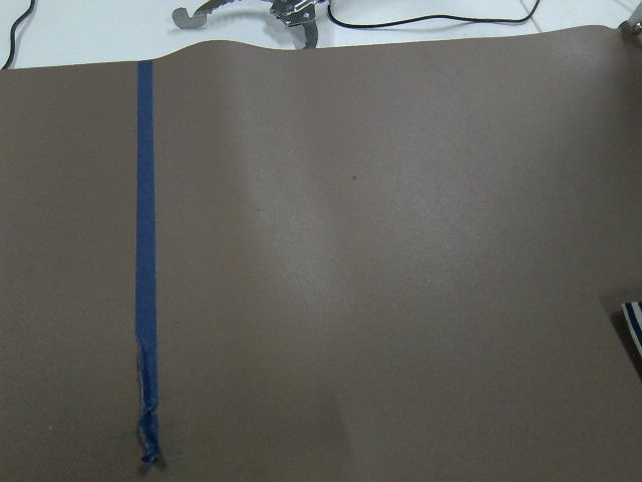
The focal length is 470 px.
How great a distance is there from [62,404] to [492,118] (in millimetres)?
297

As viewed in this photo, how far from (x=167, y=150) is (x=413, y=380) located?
194 millimetres

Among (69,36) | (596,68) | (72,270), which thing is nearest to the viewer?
(72,270)

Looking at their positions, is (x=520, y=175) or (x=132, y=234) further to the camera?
(x=520, y=175)

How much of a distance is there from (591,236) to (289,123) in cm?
19.5

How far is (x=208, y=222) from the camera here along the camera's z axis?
10.24 inches

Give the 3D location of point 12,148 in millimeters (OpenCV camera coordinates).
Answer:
(-184, -57, 277)

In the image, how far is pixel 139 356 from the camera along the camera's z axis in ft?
0.727

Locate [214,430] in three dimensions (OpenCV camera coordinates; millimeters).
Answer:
(-48, 83, 208)

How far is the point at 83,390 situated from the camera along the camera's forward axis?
21.3 centimetres

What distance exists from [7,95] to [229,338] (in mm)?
221

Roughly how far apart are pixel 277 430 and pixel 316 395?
0.077 ft

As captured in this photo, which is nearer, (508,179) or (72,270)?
(72,270)

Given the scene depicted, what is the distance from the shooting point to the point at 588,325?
244 millimetres

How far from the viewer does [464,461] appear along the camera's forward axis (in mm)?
208

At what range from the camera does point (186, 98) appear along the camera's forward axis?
0.998ft

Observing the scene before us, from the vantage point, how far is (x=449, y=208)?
27.5 cm

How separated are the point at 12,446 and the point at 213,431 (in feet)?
0.280

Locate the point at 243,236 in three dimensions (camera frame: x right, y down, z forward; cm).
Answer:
(-4.3, -0.4, 25.7)

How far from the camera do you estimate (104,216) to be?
0.847ft

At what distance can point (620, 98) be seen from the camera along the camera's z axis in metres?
0.330

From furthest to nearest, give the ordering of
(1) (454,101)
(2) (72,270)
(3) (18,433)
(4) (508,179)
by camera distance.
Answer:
(1) (454,101)
(4) (508,179)
(2) (72,270)
(3) (18,433)
